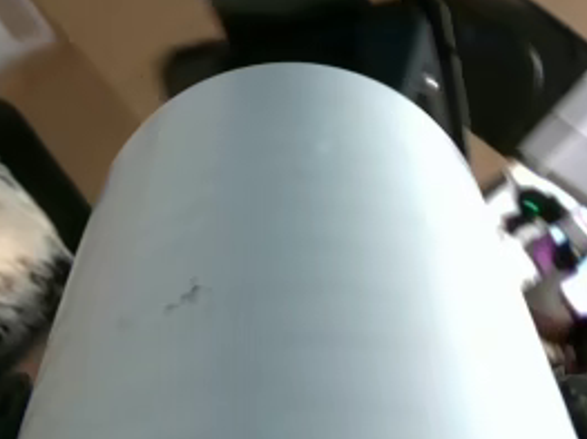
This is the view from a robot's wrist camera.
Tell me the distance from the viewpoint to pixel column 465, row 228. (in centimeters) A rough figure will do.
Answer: I'd say 10 centimeters.
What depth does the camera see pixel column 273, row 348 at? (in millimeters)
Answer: 69 millimeters.
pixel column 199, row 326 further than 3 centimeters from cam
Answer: Yes
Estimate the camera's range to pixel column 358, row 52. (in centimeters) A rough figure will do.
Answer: 22 centimeters.
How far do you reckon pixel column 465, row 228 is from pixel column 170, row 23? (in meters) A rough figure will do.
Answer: Just about 0.86 meters.
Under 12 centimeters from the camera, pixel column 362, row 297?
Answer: Yes
